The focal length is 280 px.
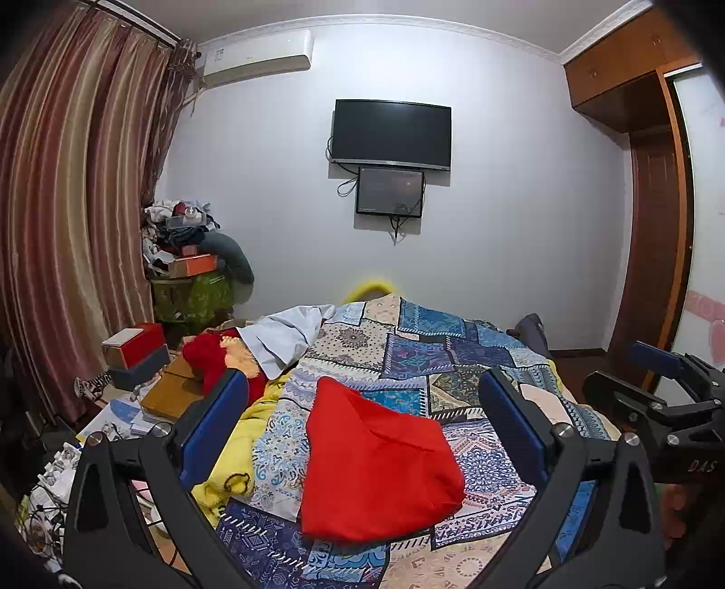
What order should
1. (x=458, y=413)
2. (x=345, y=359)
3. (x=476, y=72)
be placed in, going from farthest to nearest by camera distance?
1. (x=476, y=72)
2. (x=345, y=359)
3. (x=458, y=413)

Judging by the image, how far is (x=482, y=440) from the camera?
45.5 centimetres

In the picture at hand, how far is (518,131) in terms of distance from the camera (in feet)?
4.882

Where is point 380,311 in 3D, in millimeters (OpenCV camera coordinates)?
(64, 74, 1049)

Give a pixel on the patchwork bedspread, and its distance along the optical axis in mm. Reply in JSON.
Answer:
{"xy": [453, 358], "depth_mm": 770}

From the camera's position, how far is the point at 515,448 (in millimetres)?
77

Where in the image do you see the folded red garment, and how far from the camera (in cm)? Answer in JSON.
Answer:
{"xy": [376, 462], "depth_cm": 41.3}

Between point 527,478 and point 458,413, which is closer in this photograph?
point 527,478

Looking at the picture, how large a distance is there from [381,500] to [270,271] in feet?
5.654

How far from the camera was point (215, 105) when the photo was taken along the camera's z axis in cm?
155.9

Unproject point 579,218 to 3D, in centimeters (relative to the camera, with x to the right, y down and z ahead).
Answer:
(164.8, -56.0, 159.5)

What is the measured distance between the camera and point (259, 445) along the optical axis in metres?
0.410

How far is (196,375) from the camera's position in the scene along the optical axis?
688 mm

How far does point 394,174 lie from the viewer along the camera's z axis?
157.5 centimetres

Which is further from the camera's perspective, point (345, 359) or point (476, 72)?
point (476, 72)

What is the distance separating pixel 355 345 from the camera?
0.873 meters

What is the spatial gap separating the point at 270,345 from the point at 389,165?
1.297 metres

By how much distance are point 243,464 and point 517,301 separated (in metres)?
1.956

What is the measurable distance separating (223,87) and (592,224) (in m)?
3.077
